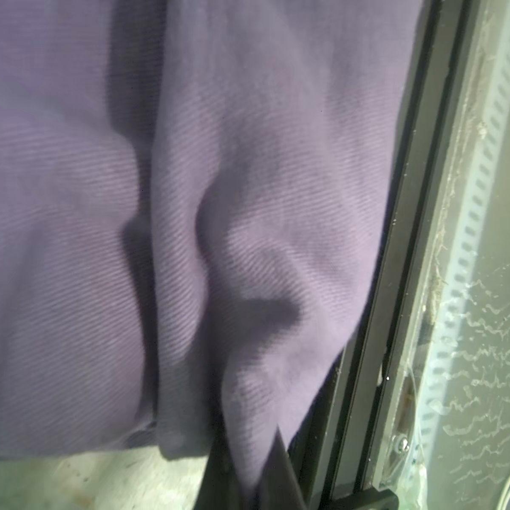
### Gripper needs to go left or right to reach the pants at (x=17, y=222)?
left

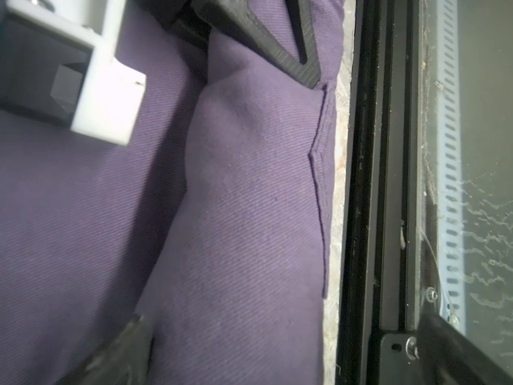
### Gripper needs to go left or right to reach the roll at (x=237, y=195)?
left

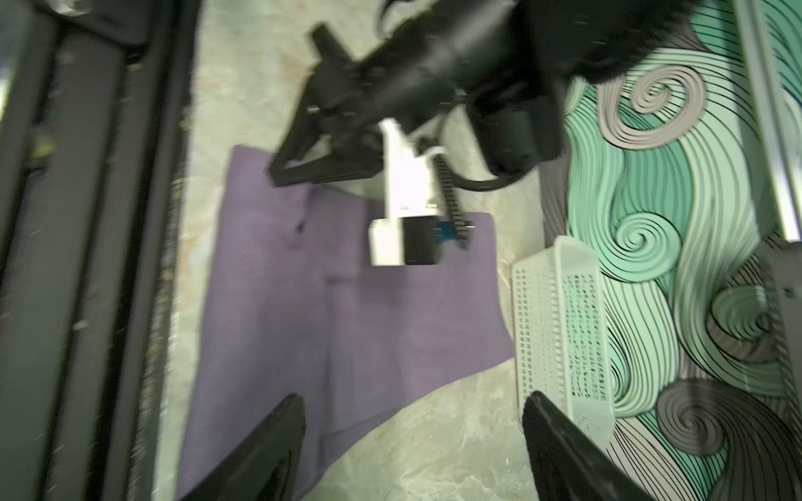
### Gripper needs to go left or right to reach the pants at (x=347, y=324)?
left

